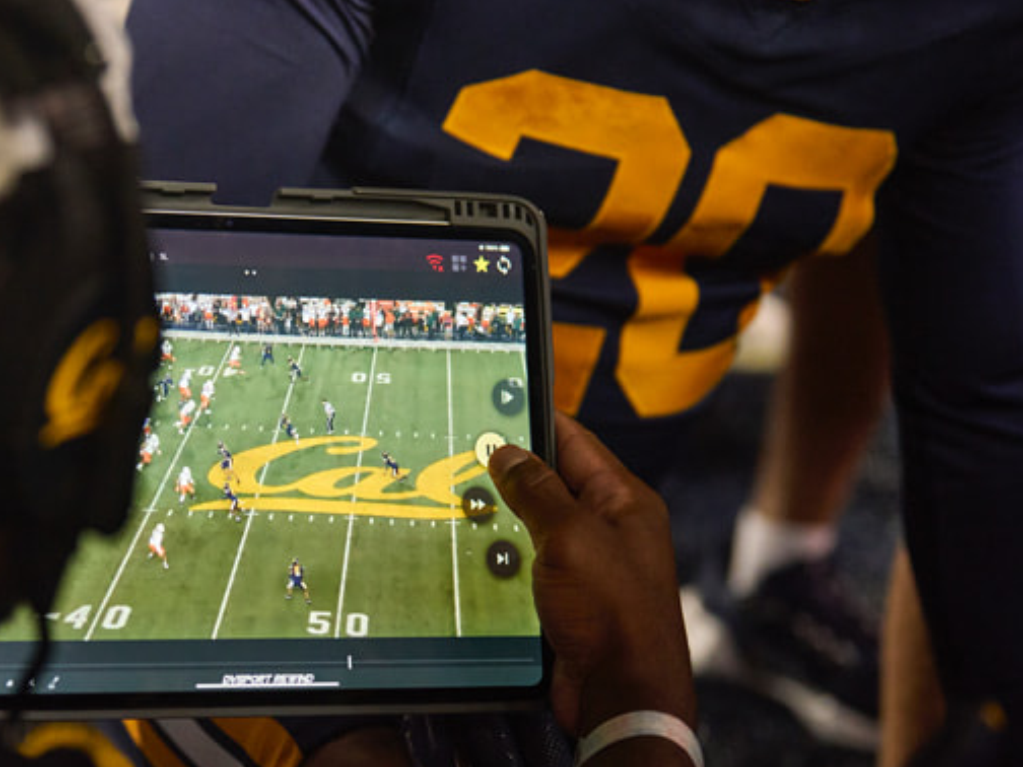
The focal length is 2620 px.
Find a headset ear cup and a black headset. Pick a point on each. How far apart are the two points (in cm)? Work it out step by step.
Headset ear cup: pixel (19, 372), depth ≈ 78.2 cm
Black headset: pixel (23, 252), depth ≈ 78.4 cm
Offset across the image ≈ 3.6 cm
Depth offset = 78.4 − 78.2 = 0.2 cm
Total distance = √(offset across the image² + depth offset²) = √(3.6² + 0.2²) = 3.6 cm
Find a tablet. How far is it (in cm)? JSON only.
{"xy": [311, 473], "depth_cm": 101.1}
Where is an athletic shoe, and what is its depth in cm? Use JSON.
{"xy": [792, 648], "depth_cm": 188.5}
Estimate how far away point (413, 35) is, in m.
1.18
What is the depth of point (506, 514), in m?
1.01
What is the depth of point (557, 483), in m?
0.99
